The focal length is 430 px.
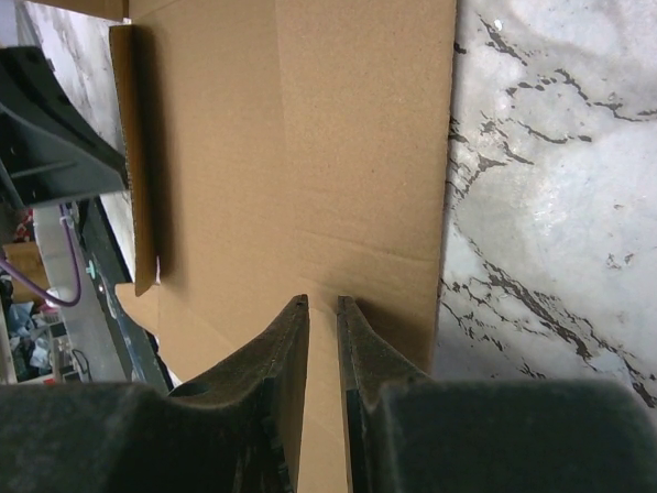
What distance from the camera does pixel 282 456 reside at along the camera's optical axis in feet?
0.272

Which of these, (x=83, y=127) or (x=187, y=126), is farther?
(x=83, y=127)

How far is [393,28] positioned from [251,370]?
0.098 meters

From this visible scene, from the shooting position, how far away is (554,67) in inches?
3.58

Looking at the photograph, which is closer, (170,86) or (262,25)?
(262,25)

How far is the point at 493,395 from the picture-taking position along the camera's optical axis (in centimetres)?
3.2

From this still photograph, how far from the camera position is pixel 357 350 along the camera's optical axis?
93 millimetres

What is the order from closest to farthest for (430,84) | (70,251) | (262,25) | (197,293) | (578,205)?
(578,205)
(430,84)
(262,25)
(197,293)
(70,251)

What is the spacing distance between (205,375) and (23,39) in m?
0.813

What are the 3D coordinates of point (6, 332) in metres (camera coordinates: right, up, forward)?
(-1.450, -0.389, 1.953)

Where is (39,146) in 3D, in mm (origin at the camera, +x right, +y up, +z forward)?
(-188, 65, 282)

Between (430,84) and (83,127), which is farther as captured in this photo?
(83,127)

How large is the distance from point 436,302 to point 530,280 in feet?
0.098

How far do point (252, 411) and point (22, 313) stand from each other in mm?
2459

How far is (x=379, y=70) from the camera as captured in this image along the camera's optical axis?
12.7 cm

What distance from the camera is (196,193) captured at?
0.244m

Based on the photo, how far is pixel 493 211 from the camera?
0.108 meters

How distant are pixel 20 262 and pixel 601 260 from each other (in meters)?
2.592

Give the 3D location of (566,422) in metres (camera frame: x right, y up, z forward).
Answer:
(0.017, -0.013, 0.030)

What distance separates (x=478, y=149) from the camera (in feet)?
0.356

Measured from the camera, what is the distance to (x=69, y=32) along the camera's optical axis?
43.0 cm

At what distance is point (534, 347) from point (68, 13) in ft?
1.634

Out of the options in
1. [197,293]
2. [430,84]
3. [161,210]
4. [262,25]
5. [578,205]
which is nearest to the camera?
[578,205]
